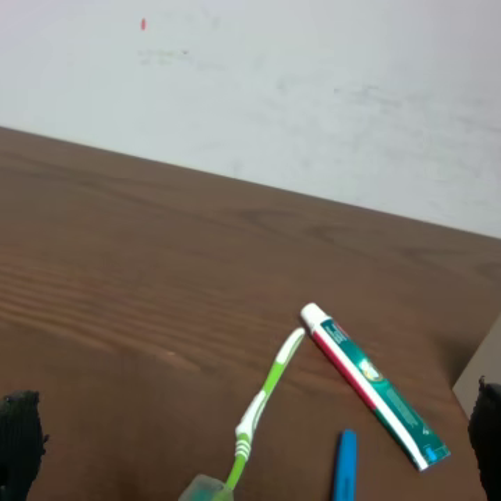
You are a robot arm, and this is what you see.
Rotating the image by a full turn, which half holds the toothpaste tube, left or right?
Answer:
Right
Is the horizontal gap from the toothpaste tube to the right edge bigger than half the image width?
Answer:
No
